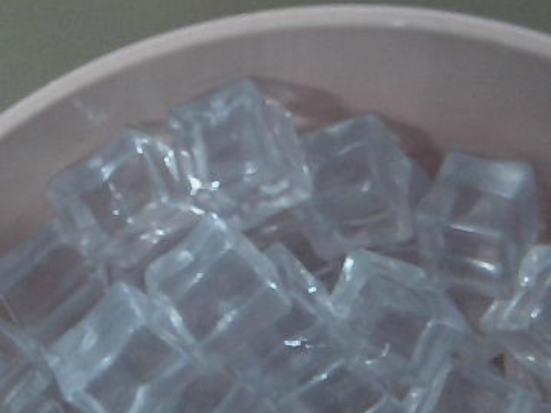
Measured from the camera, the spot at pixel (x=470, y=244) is 6.4 inches away.
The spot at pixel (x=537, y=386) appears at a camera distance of 6.6 inches.
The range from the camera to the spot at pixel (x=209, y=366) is 6.3 inches.
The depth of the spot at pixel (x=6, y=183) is 5.4 inches.
